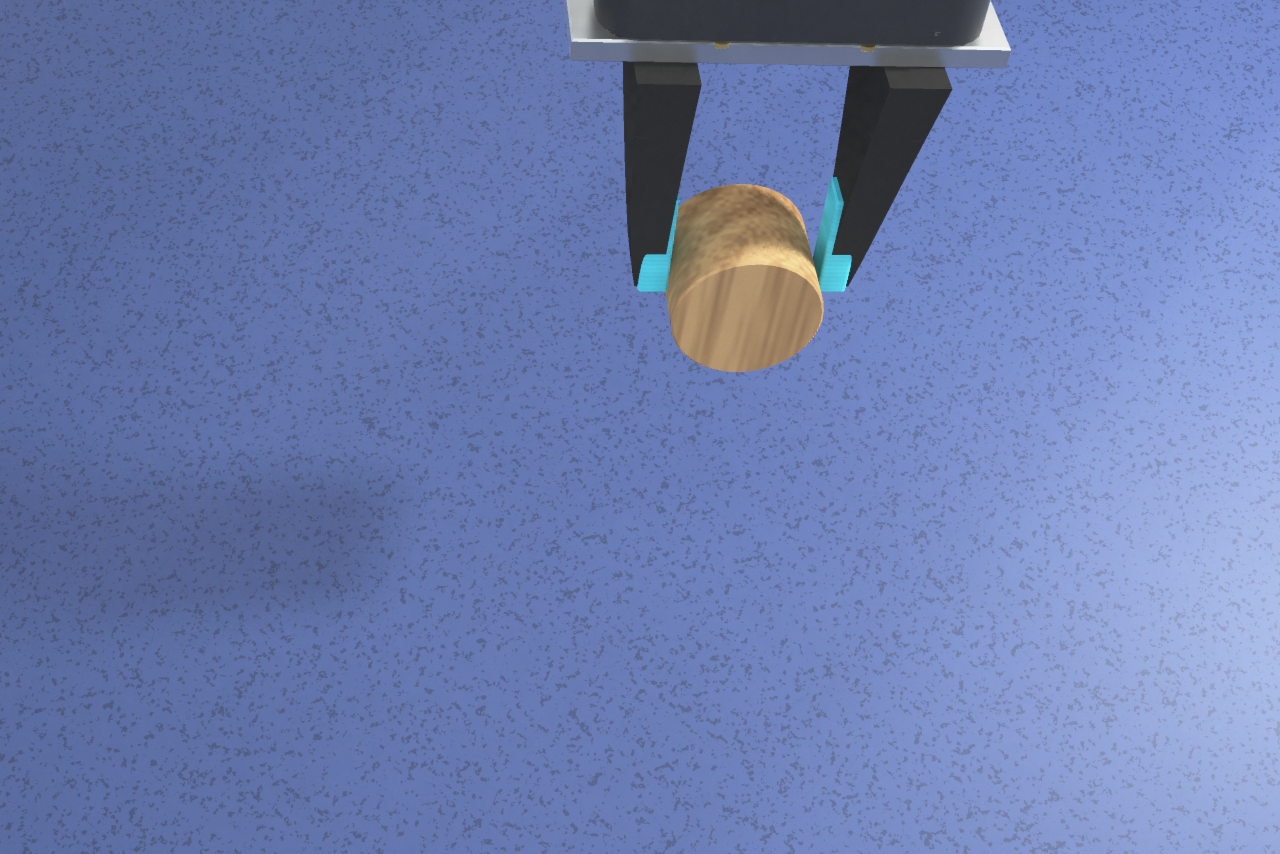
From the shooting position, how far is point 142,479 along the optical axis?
0.538m

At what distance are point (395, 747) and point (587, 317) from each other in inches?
6.35

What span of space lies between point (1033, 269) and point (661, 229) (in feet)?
0.678

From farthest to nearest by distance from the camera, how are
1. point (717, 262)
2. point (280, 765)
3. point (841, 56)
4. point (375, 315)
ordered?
point (375, 315), point (280, 765), point (717, 262), point (841, 56)

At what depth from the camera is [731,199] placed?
0.443m

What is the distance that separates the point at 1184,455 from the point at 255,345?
30.9cm

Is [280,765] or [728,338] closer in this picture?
[728,338]

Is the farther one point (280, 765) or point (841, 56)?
point (280, 765)

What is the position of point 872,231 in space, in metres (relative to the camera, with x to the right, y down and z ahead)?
(0.060, -0.050, 0.434)

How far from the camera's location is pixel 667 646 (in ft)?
1.685

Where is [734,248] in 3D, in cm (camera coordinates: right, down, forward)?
(2.4, -4.6, 43.0)

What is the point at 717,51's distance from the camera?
38.3cm

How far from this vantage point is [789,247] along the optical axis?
1.428 feet

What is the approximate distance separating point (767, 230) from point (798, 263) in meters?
0.012

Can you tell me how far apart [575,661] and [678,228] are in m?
0.143

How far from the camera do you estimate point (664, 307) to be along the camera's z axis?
575mm

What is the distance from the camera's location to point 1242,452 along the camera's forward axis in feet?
1.809

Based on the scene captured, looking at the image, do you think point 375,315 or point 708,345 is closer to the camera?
point 708,345

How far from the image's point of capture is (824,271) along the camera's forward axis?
1.461ft

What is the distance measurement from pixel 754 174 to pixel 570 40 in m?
0.232

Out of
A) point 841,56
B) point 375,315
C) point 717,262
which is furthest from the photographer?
point 375,315

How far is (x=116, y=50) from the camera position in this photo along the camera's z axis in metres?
0.626

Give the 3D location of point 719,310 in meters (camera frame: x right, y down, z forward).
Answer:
(0.021, -0.030, 0.438)
